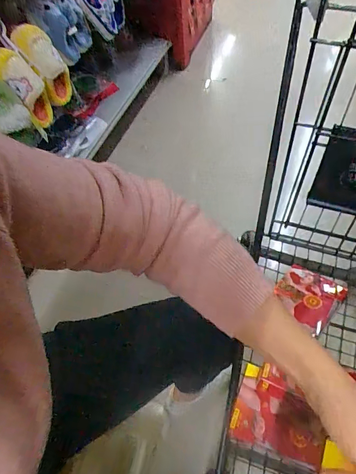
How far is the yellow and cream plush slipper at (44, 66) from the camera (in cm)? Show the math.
Edges: (20, 24), (69, 102)
Physical size across the view ~ 25.1 cm
Size in the image = sqrt((69 - 20)**2 + (102 - 24)**2) = 92 px
Focal length ~ 350 px
Distance = focal length * physical size / size in the image = 350 * 25.1 / 92 = 95.5 cm
